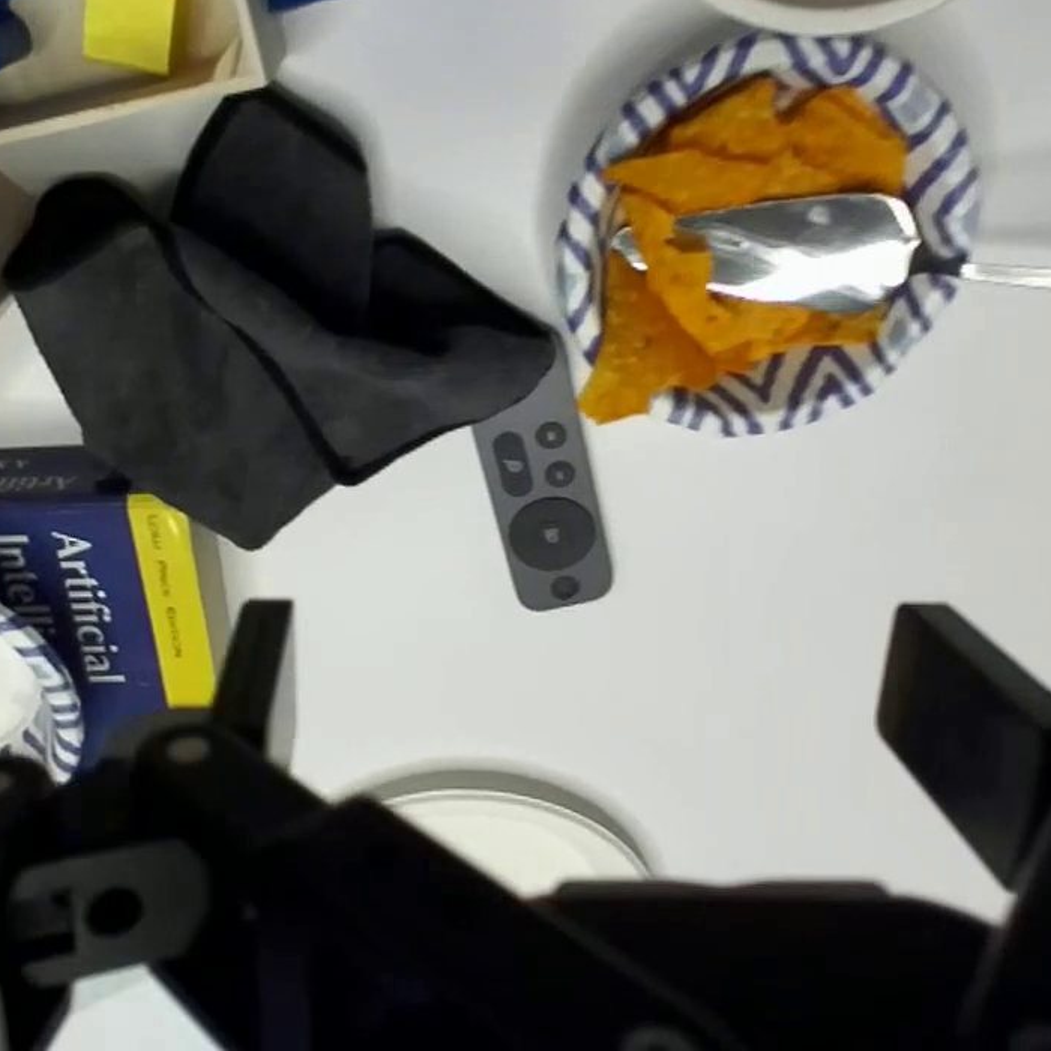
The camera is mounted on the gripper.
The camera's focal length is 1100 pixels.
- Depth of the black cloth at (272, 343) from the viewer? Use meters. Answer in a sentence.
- The camera's distance to the black cloth at (272, 343) comes out to 0.403 m.
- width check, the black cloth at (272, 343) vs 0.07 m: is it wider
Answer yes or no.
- Yes.
